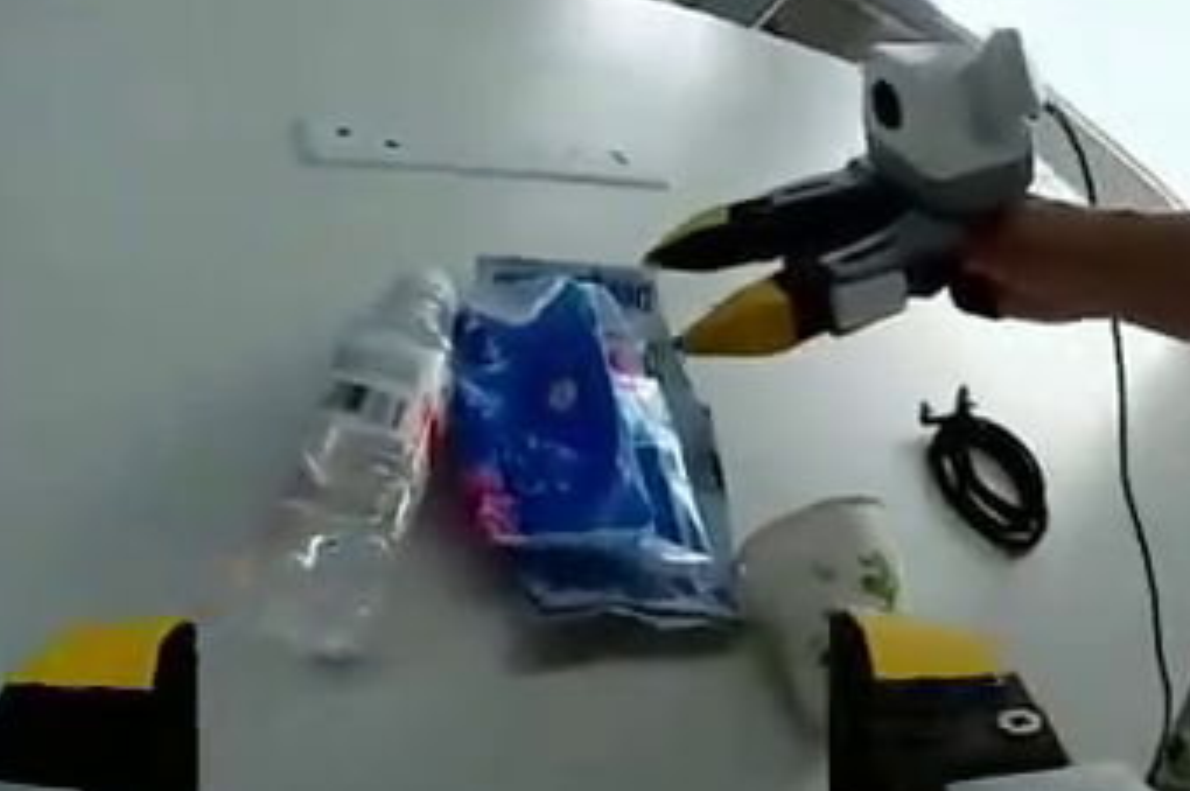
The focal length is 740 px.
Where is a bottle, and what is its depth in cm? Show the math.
Position in the image: (348, 467)
Edges: (309, 436), (426, 483)
Size in pixels = √((426 − 309)² + (483 − 436)²) = 126 px
Physical size ≈ 4.3 cm
Depth = focal length × physical size / size in pixels = 740 × 4.3 / 126 = 25.3 cm
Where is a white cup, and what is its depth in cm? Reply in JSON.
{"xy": [817, 586], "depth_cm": 25.5}
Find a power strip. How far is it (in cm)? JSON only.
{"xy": [474, 152], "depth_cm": 53.3}
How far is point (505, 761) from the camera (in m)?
0.22
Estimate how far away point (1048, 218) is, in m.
0.28
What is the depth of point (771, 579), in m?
0.27
